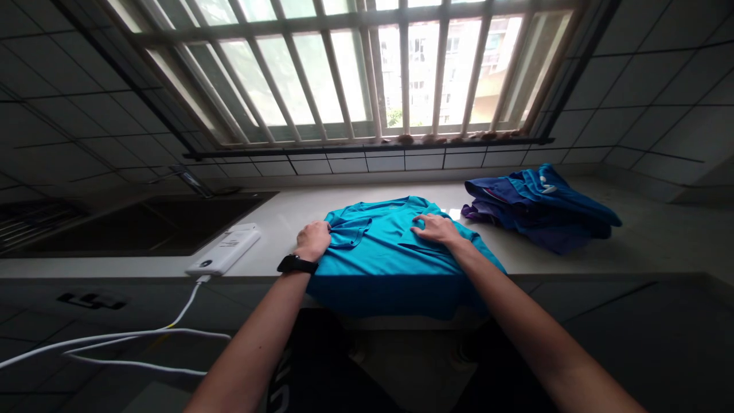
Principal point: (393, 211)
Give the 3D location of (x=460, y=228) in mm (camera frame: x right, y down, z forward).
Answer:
(160, 54, 434)

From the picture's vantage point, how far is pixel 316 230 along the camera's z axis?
1.266 ft

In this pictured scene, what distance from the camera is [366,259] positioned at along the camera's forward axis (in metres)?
0.38

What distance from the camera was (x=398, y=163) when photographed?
0.70 meters

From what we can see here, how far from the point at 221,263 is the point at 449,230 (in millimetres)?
487

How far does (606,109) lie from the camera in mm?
533

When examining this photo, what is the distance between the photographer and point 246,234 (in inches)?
17.93

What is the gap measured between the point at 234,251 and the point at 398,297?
0.40 m

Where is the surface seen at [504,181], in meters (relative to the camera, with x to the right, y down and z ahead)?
(0.282, -0.105, 0.463)

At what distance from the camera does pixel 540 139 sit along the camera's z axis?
622 millimetres

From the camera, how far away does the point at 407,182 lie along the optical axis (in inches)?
30.44

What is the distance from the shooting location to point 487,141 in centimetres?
63.2

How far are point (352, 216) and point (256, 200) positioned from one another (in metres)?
0.51

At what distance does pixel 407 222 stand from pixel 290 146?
0.57 metres

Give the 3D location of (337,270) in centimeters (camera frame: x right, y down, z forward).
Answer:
(-11.5, 15.6, 36.6)

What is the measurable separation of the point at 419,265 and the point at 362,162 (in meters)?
0.55

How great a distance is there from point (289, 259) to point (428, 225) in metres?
0.29

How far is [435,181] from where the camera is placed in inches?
30.38
